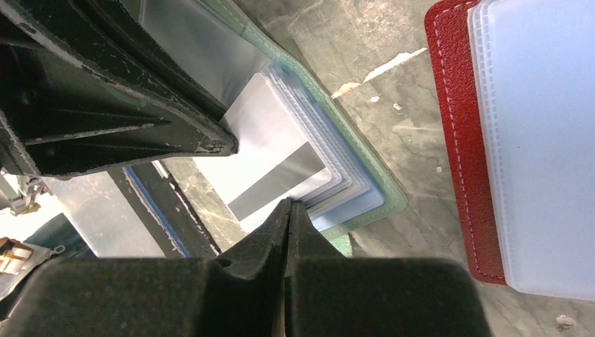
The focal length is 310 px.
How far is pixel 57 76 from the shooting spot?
10.3 cm

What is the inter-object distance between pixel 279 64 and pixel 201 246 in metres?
0.211

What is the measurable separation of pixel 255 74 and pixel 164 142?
53 millimetres

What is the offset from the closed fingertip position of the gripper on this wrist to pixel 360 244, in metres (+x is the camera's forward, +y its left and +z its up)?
(0.011, -0.036, -0.022)

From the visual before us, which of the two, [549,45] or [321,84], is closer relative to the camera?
[549,45]

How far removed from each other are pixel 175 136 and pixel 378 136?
3.55 inches

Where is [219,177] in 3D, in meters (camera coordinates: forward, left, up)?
(0.177, 0.048, -0.006)

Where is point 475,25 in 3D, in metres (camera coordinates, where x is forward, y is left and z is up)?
(0.079, -0.045, 0.037)

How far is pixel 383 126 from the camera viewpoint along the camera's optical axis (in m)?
0.121

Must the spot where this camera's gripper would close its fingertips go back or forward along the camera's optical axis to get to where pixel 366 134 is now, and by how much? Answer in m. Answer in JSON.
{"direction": "back", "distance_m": 0.022}

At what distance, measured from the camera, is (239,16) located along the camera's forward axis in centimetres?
13.5

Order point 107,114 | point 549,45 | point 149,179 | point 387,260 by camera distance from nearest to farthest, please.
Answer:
point 387,260 → point 549,45 → point 107,114 → point 149,179

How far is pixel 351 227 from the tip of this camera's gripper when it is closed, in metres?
0.032

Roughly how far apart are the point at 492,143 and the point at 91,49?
4.92 inches

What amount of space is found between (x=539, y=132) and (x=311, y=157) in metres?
0.079

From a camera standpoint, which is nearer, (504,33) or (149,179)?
(504,33)

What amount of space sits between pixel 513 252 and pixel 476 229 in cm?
1.4

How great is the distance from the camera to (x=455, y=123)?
0.099 meters

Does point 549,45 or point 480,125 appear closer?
point 549,45

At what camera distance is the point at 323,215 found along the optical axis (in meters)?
0.149

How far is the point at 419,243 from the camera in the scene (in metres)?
0.138

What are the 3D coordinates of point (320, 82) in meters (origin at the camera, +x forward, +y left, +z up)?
(0.128, -0.007, 0.036)

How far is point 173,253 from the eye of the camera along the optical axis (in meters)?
0.327

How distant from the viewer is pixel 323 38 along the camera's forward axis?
0.387 feet

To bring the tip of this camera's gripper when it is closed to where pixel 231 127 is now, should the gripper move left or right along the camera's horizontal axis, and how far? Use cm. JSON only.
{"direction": "left", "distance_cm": 3.0}

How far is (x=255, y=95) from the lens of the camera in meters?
0.137

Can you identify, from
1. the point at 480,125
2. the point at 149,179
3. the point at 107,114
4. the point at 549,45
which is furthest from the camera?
the point at 149,179
